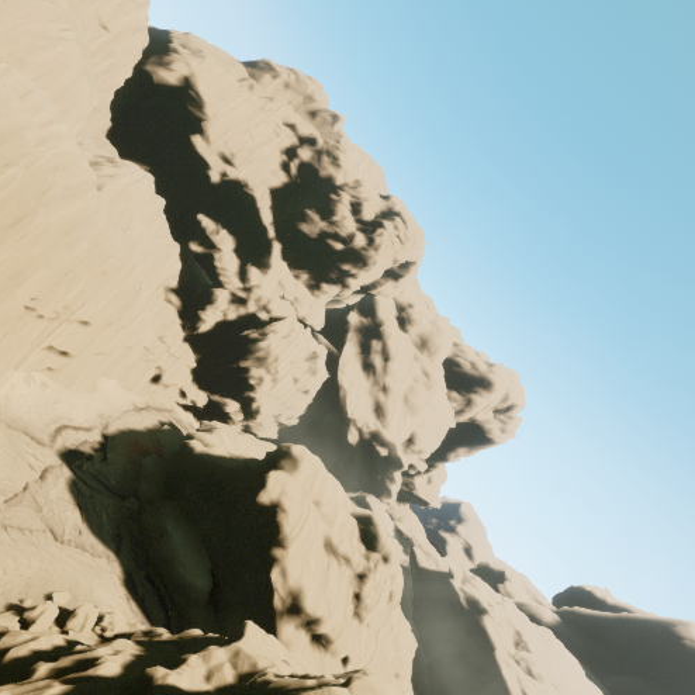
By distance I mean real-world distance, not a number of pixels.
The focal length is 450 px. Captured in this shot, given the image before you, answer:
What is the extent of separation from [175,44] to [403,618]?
61.7 meters

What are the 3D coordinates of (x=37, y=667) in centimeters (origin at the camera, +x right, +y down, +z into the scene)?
(-974, 1005, 1293)

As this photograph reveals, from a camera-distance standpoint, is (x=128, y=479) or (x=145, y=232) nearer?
(x=128, y=479)

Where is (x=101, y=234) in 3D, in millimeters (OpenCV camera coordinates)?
(-17560, -8047, 31200)

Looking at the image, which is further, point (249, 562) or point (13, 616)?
point (249, 562)

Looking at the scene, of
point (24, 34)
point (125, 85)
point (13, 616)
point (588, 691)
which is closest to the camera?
point (13, 616)

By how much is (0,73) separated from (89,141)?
1868 cm

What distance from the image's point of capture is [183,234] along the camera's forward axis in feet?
167

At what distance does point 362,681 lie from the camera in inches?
465

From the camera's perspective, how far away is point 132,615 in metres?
21.7

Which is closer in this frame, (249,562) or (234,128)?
(249,562)

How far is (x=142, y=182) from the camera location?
39341 mm

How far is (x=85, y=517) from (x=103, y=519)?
1373mm

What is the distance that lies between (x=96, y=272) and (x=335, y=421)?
44089mm

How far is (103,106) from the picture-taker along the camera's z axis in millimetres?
41726

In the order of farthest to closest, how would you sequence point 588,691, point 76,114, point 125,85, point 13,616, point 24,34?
point 588,691, point 125,85, point 76,114, point 24,34, point 13,616

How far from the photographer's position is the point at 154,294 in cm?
4479

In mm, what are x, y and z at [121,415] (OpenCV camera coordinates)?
(-19340, 5847, 36785)

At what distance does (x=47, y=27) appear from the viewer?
29396 millimetres

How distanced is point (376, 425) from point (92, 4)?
57333mm

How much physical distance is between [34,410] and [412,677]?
2198 inches

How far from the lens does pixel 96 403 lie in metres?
34.5

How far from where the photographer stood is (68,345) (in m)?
29.7
